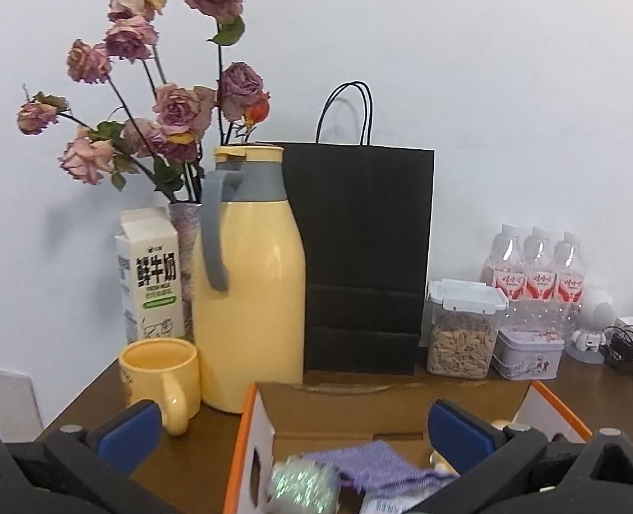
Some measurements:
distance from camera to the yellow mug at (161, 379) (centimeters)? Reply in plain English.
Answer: The yellow mug at (161, 379) appears at a camera distance of 41 cm.
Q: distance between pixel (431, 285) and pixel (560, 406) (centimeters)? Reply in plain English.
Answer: distance from pixel (431, 285) to pixel (560, 406) is roughly 29 cm
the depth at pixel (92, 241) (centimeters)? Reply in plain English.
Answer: The range from the camera to pixel (92, 241) is 71 cm.
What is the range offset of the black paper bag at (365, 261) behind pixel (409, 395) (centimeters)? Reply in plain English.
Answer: Relative to pixel (409, 395), the black paper bag at (365, 261) is further back by 16 cm.
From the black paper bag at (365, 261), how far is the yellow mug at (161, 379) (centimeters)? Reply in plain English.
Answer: Taking depth into account, the black paper bag at (365, 261) and the yellow mug at (161, 379) are 32 cm apart.
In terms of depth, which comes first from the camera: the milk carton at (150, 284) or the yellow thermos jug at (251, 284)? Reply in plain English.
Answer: Comparing the milk carton at (150, 284) and the yellow thermos jug at (251, 284), the smaller distance from the camera belongs to the yellow thermos jug.
